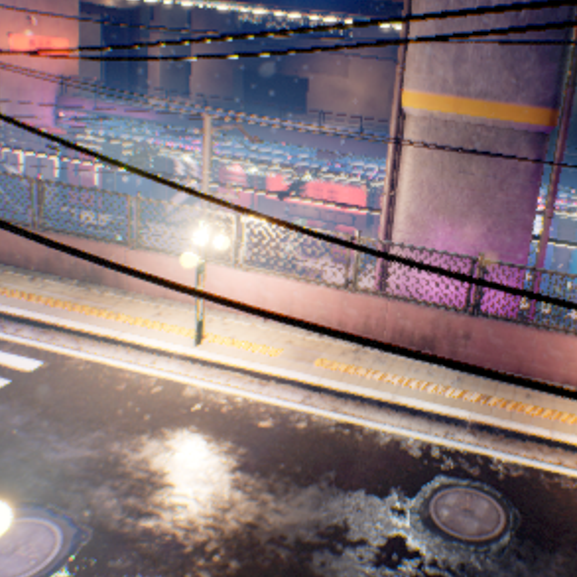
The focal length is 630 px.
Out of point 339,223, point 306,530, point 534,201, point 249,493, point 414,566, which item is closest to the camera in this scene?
point 414,566

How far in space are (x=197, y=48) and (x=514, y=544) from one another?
59.5m

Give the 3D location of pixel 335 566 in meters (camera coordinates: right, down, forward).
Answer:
(0.65, 3.29, 7.88)

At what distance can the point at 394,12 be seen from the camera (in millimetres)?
31701

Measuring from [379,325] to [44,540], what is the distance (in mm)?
6811

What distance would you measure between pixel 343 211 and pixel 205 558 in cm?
3013

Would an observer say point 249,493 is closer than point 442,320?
Yes

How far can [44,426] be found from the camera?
34.8ft

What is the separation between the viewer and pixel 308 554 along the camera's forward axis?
318 inches

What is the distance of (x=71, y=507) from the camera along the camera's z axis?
29.3 ft

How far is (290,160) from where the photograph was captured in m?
37.5

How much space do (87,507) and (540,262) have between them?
9867 millimetres

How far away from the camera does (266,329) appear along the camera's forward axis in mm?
13579

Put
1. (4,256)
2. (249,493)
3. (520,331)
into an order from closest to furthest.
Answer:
(249,493) < (520,331) < (4,256)

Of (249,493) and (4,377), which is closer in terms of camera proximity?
(249,493)

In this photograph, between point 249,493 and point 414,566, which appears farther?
point 249,493

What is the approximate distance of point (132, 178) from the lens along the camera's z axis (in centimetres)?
4231

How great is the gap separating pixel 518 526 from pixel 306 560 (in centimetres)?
291

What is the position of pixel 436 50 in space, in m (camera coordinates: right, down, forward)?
(3.04, -4.88, 12.18)

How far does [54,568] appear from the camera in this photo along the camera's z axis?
26.2ft

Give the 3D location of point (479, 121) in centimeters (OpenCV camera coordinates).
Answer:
(397, -347, 1228)

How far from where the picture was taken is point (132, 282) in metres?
15.0

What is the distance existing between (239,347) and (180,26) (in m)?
58.1
